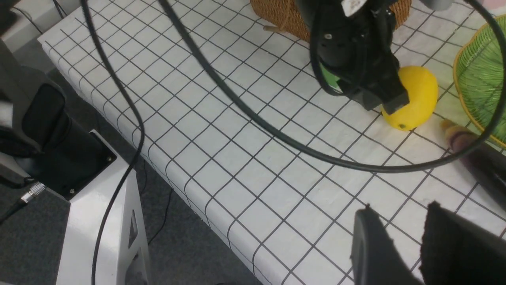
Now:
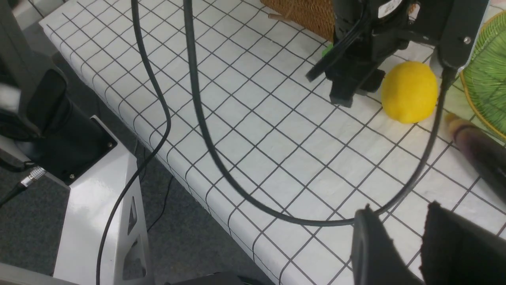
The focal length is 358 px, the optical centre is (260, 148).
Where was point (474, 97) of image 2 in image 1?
[469, 103]
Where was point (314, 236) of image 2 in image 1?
[313, 246]
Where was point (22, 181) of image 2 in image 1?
[22, 197]
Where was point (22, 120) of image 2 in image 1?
[19, 136]
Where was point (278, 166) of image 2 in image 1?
[276, 176]
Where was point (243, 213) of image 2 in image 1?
[242, 224]
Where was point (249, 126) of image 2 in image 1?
[247, 137]
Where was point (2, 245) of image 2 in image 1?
[4, 261]
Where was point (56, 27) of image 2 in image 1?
[54, 43]
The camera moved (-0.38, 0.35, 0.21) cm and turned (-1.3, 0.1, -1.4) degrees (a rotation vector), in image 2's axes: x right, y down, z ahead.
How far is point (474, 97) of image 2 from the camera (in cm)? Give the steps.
In image 1: (469, 103)
Lens distortion: small
Corrected for the turn = (469, 103) rotated by (1.3, -0.1, 1.4) degrees = (470, 100)
Disparity in x = 470 - 474 = -4 px, too small to triangulate
Depth by eye: about 46.7 cm
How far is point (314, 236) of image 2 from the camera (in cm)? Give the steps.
In image 1: (313, 246)
Lens distortion: small
Corrected for the turn = (313, 246) rotated by (1.3, -0.1, 1.4) degrees = (310, 239)
Disparity in x = 310 - 314 = -4 px, too small to triangulate
Depth by eye: about 42.9 cm
